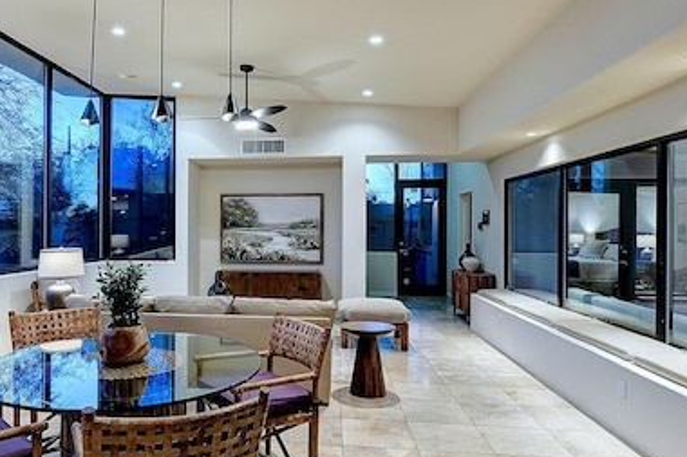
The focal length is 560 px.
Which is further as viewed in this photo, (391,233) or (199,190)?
(391,233)

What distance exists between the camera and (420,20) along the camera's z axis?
202 inches

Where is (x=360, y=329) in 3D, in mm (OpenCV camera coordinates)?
(123, 830, 4560)

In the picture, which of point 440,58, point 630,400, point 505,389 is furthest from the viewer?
point 440,58

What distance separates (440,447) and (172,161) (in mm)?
5687

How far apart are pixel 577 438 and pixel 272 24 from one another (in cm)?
406

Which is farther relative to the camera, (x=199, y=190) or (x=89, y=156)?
(x=199, y=190)

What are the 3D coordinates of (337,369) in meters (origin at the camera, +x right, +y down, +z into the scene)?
(-0.08, 1.40, 5.49)

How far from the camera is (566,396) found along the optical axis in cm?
476

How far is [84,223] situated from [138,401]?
5.71 meters

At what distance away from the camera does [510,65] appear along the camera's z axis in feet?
20.1

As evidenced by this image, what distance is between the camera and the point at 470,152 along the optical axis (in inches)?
315

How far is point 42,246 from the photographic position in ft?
19.4

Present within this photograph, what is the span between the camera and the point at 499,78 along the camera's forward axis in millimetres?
6448

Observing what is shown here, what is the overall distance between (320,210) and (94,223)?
337cm

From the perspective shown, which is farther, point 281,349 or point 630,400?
point 630,400

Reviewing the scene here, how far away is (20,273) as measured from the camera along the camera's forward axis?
17.5 ft

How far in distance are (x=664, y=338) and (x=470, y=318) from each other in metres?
3.63

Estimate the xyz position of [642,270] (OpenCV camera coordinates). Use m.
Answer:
(2.34, 0.36, 4.88)

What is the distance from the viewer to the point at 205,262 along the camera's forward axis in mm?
8648

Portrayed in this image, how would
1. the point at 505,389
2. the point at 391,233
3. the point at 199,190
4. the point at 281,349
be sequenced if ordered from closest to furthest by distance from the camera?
the point at 281,349 < the point at 505,389 < the point at 199,190 < the point at 391,233

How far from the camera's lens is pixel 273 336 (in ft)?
10.8

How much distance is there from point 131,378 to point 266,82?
536 centimetres
